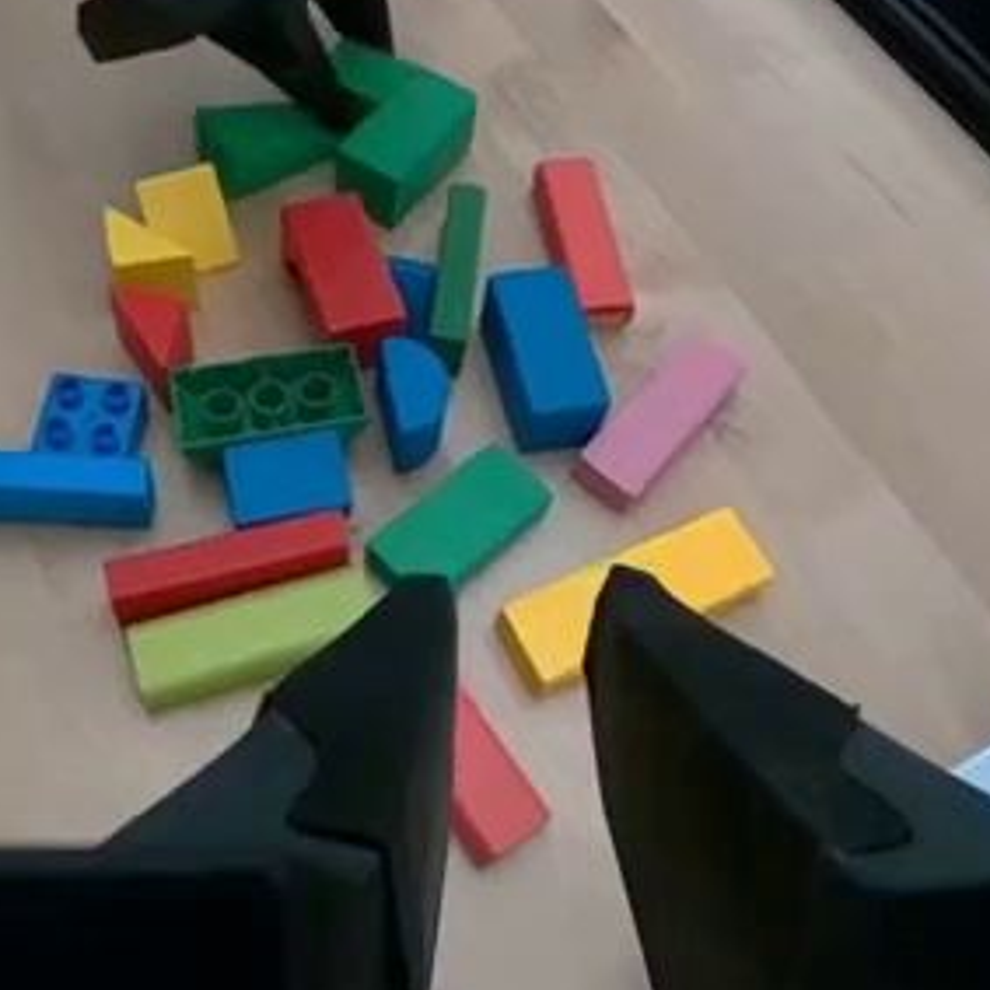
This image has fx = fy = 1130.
Question: Say how far the pink bar at (673, 407) is from the stray blue block at (547, 369).
Answer: Around 5.1 centimetres, point to point.

Question: the stray blue block at (547, 369) how wide
Answer: 3.5 centimetres

Question: Depth estimate for the stray blue block at (547, 369), please.
Answer: Looks like 39.4 centimetres.

